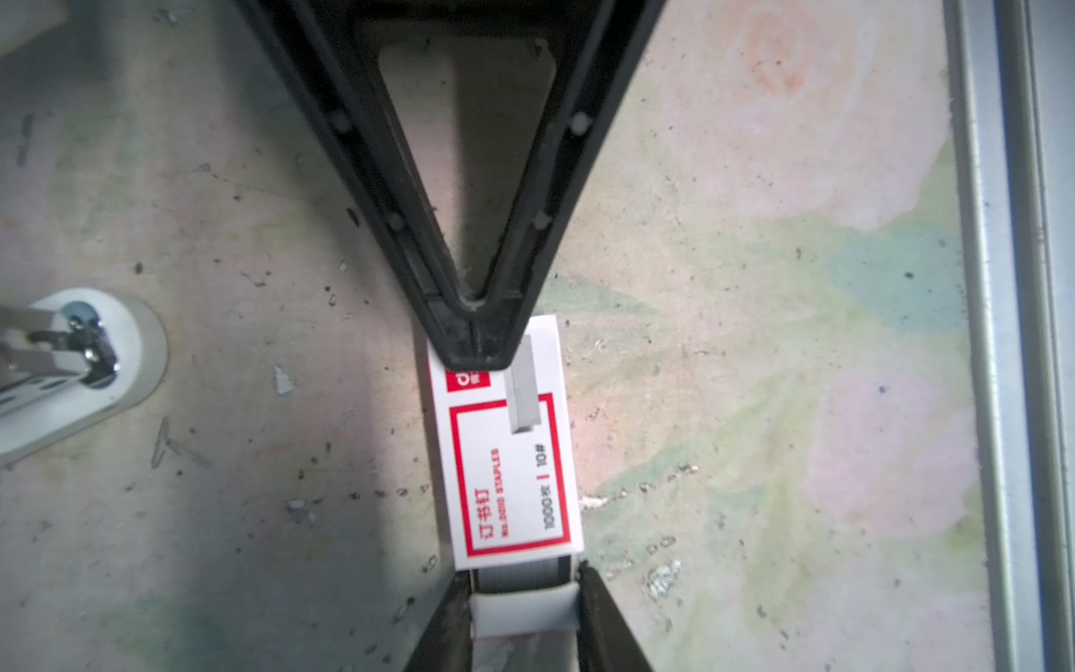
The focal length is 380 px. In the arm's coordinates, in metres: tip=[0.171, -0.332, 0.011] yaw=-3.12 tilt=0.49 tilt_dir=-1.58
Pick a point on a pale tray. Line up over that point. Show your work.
Pale tray: pixel (524, 609)
Spot straight below the gripper: (519, 584)
Offset right in the image ≈ 0.001 m
Offset up in the image ≈ -0.002 m
Image right, in the arm's axes = (cos(yaw), sin(yaw)) = (cos(-3.12), sin(-3.12)) = (-1.000, -0.022)
Image up, in the arm's axes = (-sin(yaw), cos(yaw)) = (0.022, -1.000)
Move = offset right × image right + offset up × image up = 0.001 × (-1.000, -0.022) + (-0.002) × (0.022, -1.000) = (-0.001, 0.002) m
New position = tip + move = (0.171, -0.332) + (-0.001, 0.002) = (0.170, -0.330) m
Distance to move = √((-0.001)² + 0.002²) = 0.002 m
Lined up to begin with (within 0.02 m)? 0.002 < 0.02, so yes
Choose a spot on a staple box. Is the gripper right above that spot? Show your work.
Staple box: pixel (510, 466)
Spot straight below the gripper: (519, 584)
Offset right in the image ≈ -0.002 m
Offset up in the image ≈ 0.028 m
Image right, in the arm's axes = (cos(yaw), sin(yaw)) = (cos(-3.12), sin(-3.12)) = (-1.000, -0.022)
Image up, in the arm's axes = (-sin(yaw), cos(yaw)) = (0.022, -1.000)
Move = offset right × image right + offset up × image up = -0.002 × (-1.000, -0.022) + 0.028 × (0.022, -1.000) = (0.003, -0.028) m
New position = tip + move = (0.171, -0.332) + (0.003, -0.028) = (0.174, -0.360) m
Distance to move = √(0.003² + (-0.028)²) = 0.028 m
Lined up (within 0.02 m)? 0.028 ≥ 0.02, so no
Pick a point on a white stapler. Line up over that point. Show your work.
White stapler: pixel (132, 359)
Spot straight below the gripper: (519, 584)
Offset right in the image ≈ -0.092 m
Offset up in the image ≈ 0.052 m
Image right, in the arm's axes = (cos(yaw), sin(yaw)) = (cos(-3.12), sin(-3.12)) = (-1.000, -0.022)
Image up, in the arm's axes = (-sin(yaw), cos(yaw)) = (0.022, -1.000)
Move = offset right × image right + offset up × image up = -0.092 × (-1.000, -0.022) + 0.052 × (0.022, -1.000) = (0.093, -0.050) m
New position = tip + move = (0.171, -0.332) + (0.093, -0.050) = (0.264, -0.382) m
Distance to move = √(0.093² + (-0.050)²) = 0.106 m
Lined up to begin with (within 0.02 m)? 0.106 ≥ 0.02, so no
